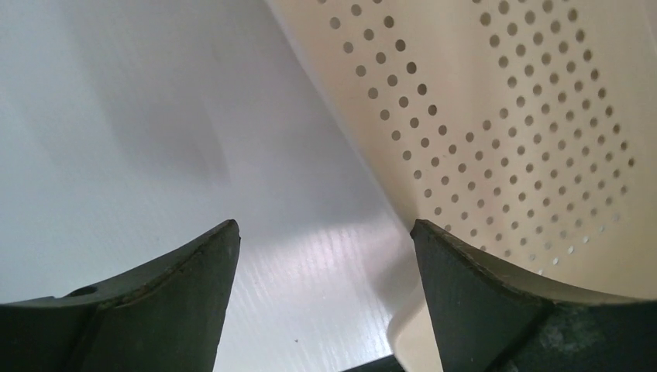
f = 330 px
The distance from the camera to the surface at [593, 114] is 0.171 m.
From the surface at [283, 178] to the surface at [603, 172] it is 0.173 m.
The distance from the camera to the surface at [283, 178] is 0.170 m.
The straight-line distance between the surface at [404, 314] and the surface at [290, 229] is 0.084 m.
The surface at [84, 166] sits 0.161 m from the camera.
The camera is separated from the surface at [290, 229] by 0.177 m.
